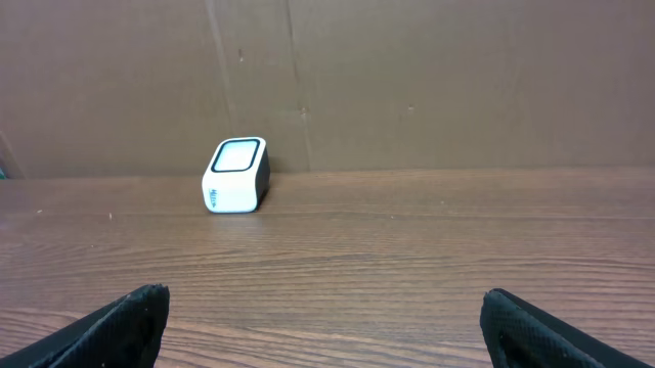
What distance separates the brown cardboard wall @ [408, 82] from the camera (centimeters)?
55.9cm.
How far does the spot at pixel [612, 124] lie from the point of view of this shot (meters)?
0.524m.
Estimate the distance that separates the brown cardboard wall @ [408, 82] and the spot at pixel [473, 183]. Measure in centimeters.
20.0cm.
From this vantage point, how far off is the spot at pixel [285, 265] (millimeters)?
409mm.
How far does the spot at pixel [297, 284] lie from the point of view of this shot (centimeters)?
37.4cm.
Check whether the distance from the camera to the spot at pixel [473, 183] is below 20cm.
Nope.
